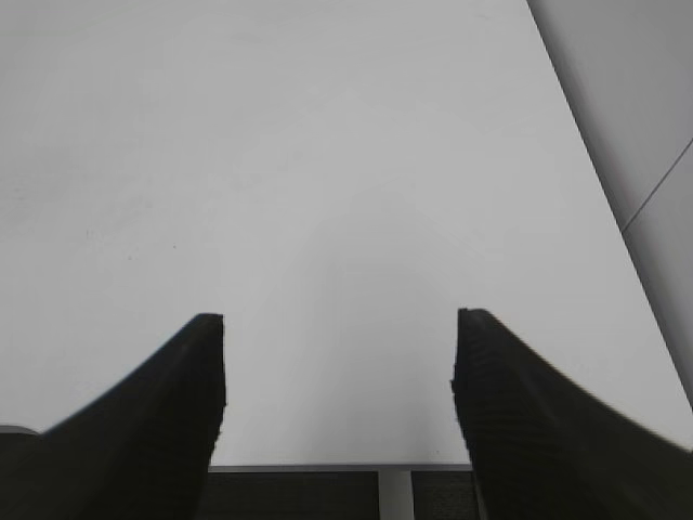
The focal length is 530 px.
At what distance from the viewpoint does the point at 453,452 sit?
336 millimetres

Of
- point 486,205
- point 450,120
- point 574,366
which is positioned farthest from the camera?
point 450,120

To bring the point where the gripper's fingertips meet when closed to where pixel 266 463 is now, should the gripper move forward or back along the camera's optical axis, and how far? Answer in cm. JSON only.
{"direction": "forward", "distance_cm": 20.2}

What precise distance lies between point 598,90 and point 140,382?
56.3cm

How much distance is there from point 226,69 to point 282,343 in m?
0.30

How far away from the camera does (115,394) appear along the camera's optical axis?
0.277ft

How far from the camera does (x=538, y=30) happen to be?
0.62 metres

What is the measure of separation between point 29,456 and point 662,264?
48.8 cm

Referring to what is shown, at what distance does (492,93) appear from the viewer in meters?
0.55

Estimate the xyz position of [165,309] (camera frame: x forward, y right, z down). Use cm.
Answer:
(37.6, -13.0, 4.9)

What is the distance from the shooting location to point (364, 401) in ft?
1.15

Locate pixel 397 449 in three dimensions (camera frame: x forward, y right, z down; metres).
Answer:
(0.334, 0.031, 0.131)

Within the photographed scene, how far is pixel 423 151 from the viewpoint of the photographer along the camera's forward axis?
490 mm

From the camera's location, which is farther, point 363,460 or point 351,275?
point 351,275

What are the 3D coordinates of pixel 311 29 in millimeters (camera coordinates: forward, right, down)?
(584, -41, -230)

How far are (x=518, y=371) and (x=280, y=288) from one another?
1.029ft

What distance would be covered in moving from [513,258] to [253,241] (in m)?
0.21

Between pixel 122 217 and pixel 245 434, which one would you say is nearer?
pixel 245 434

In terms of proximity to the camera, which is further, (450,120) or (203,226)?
(450,120)

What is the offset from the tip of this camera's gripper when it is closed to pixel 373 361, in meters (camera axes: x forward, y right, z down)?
(0.245, 0.018, 0.058)

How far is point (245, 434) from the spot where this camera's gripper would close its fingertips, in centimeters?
24.0

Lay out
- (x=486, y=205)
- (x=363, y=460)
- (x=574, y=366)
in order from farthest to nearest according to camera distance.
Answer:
(x=486, y=205) → (x=574, y=366) → (x=363, y=460)

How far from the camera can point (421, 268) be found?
0.41m

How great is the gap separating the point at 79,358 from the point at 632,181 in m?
0.47

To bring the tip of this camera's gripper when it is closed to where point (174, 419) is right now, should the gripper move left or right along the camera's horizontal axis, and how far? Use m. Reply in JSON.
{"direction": "left", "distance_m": 0.027}

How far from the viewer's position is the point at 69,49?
1.742 feet

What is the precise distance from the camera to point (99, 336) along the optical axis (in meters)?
0.36
